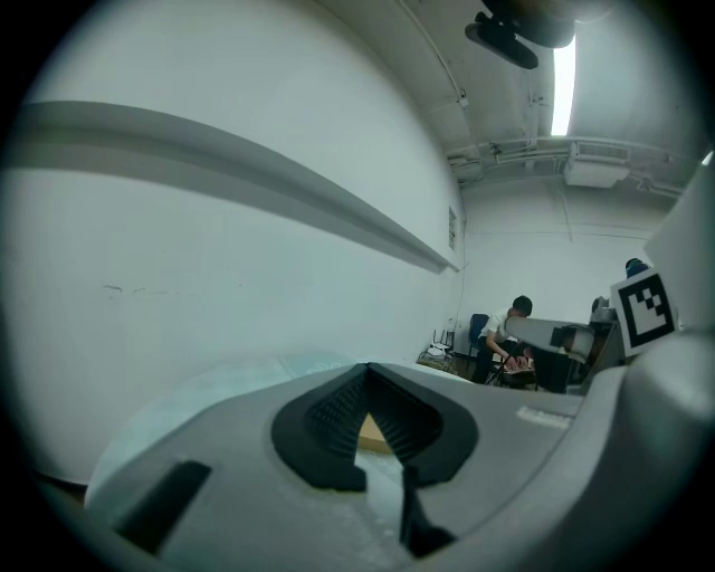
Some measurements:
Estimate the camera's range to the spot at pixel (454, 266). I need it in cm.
about 220.8 centimetres
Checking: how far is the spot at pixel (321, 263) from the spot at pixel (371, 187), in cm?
about 47.9 centimetres
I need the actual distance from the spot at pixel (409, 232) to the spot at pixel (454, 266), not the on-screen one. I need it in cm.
about 144.6 centimetres
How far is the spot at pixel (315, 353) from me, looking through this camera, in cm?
about 72.1 centimetres
